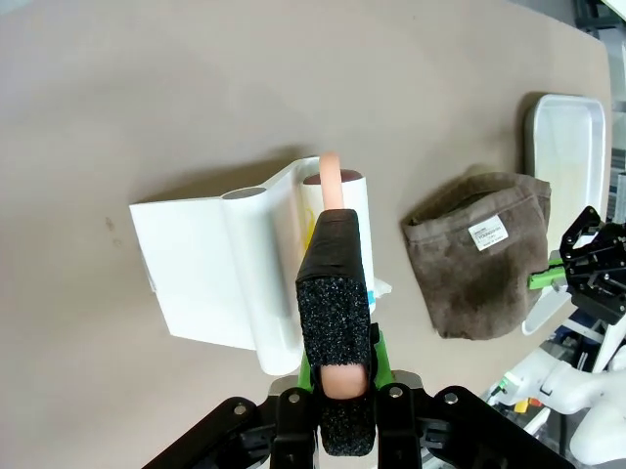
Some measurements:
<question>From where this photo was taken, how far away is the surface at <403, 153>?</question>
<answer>That's 30.4 centimetres.</answer>
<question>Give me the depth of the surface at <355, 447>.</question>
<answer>10.6 centimetres.</answer>
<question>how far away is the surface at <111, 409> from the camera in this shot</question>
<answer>I'd estimate 24.2 centimetres.</answer>
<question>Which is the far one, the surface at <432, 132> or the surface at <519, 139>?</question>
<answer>The surface at <519, 139>, by depth.</answer>
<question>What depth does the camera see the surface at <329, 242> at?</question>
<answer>12.2 centimetres from the camera.</answer>
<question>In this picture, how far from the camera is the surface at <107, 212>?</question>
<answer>The surface at <107, 212> sits about 20.8 centimetres away.</answer>
